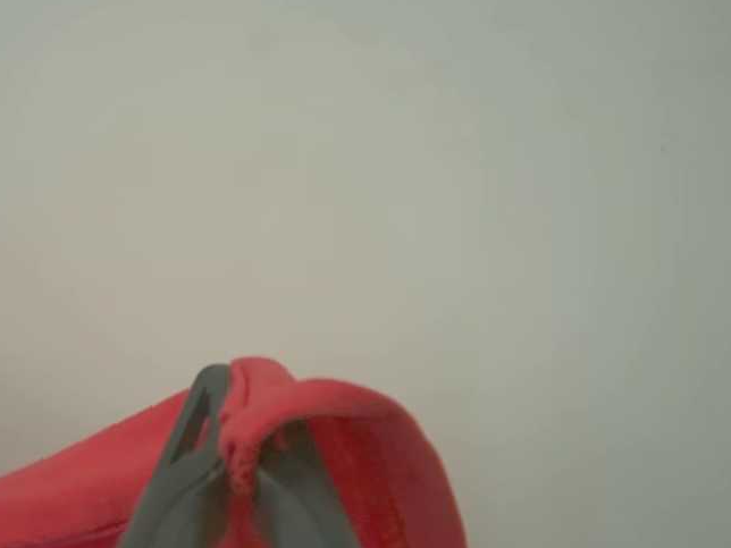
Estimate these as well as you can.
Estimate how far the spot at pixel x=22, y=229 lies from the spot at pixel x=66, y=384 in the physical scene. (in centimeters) My estimate is 9.4 cm.
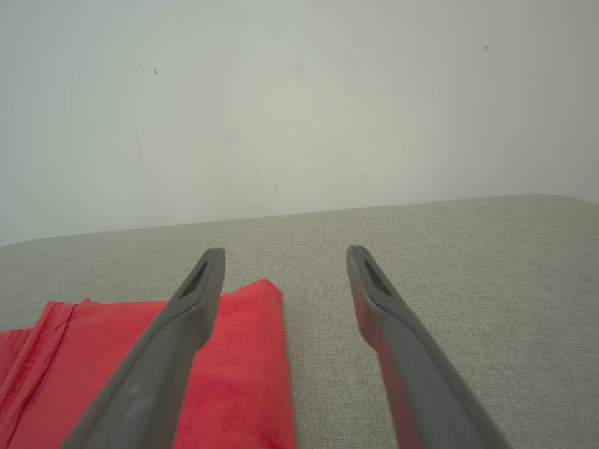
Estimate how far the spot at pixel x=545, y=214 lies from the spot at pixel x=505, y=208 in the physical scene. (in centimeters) My estimate is 4.6 cm.
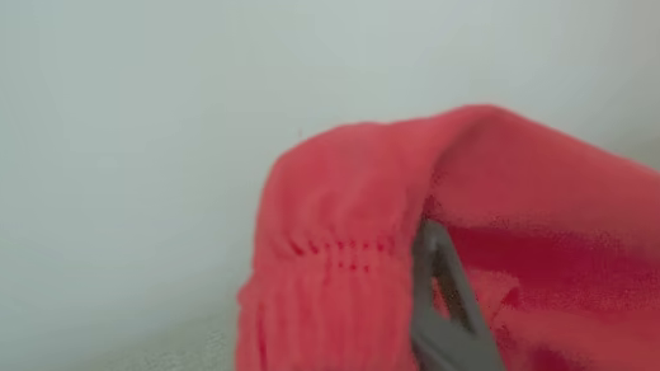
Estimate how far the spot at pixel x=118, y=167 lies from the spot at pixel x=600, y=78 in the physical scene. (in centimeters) My estimate is 52.0 cm.
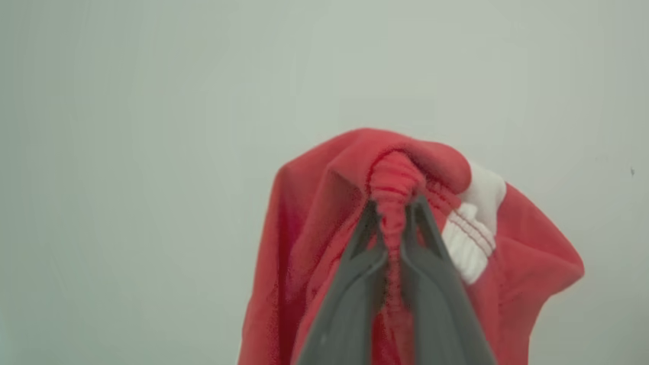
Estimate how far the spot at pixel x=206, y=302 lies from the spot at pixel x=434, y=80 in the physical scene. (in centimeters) My estimate is 43.0 cm.
